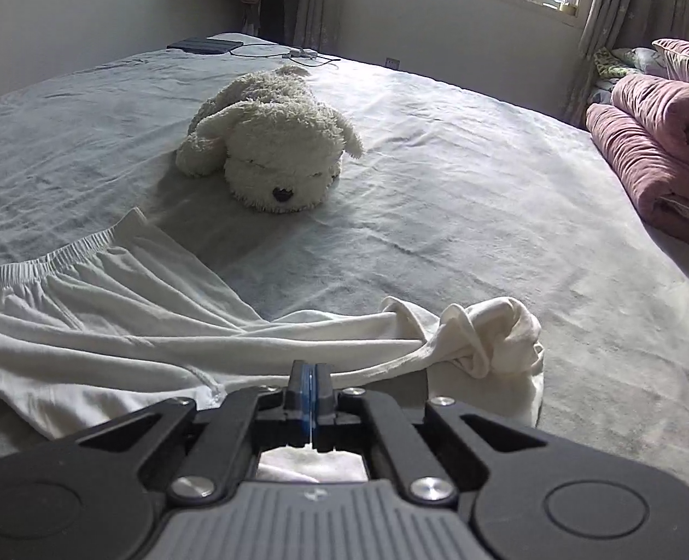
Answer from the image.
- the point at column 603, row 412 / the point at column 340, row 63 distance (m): 1.28
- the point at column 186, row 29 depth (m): 1.83
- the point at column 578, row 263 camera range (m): 0.44
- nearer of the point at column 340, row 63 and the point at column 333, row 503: point at column 333, row 503
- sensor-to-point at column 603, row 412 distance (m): 0.27
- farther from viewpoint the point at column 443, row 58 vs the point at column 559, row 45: point at column 443, row 58
